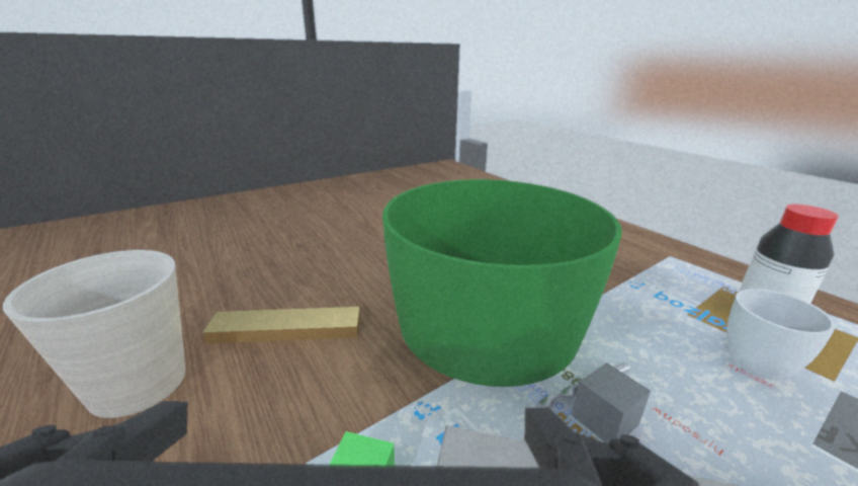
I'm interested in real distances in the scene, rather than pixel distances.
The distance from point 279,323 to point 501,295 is 18 cm.
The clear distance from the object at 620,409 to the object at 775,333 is 10 cm.
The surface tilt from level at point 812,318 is 89°.
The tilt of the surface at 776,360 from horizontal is 79°.
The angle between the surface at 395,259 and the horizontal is 86°.
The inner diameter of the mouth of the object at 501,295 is 16 cm.
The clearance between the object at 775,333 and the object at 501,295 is 9 cm.
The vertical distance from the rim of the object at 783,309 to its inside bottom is 4 cm.
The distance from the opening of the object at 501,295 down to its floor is 9 cm.
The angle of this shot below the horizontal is 26°.
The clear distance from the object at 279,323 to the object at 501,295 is 3 cm.
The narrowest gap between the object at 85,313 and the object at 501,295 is 13 cm.
